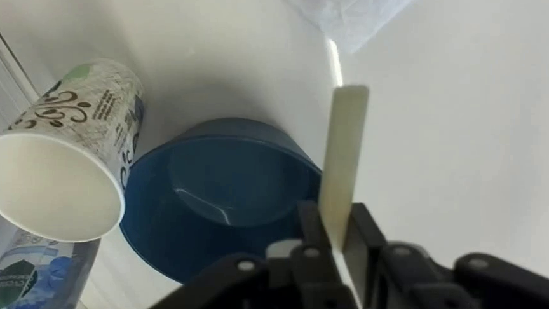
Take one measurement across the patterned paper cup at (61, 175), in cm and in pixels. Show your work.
Real size ≈ 11.9 cm
Edges: (9, 220), (143, 106)
Size in the image = sqrt((143 - 9)^2 + (220 - 106)^2) = 176 px
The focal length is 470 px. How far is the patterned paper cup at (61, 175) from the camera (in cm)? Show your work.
Depth = focal length * real size / size in the image = 470 * 11.9 / 176 = 31.8 cm
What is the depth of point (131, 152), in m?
0.319
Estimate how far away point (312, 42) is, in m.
0.325
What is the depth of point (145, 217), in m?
0.410
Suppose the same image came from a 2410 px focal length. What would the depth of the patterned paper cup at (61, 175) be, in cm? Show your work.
Depth = focal length * real size / size in the image = 2410 * 11.9 / 176 = 162.9 cm
